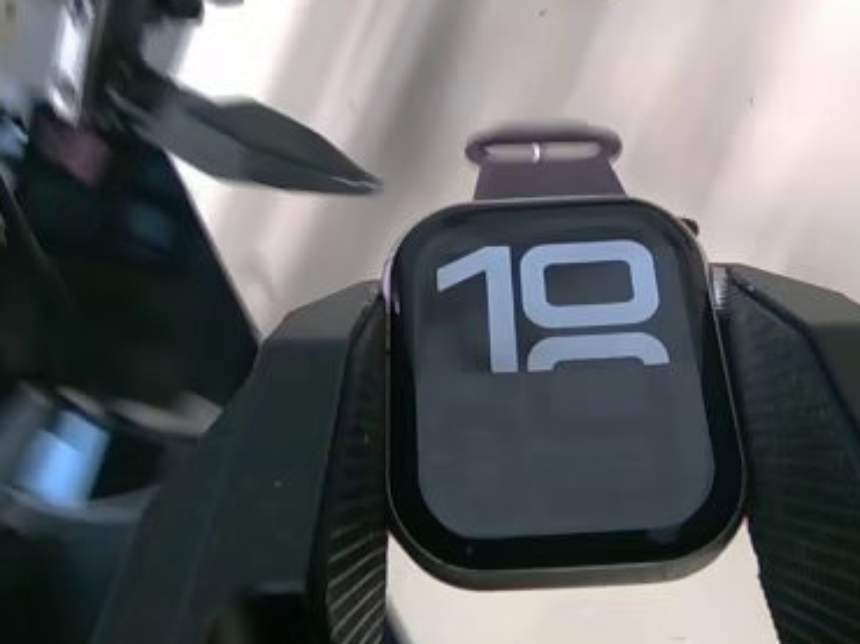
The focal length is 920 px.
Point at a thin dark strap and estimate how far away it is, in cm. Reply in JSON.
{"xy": [528, 161], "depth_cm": 13.0}
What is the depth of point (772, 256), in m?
0.17
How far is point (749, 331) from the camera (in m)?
0.09
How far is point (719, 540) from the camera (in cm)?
8.2
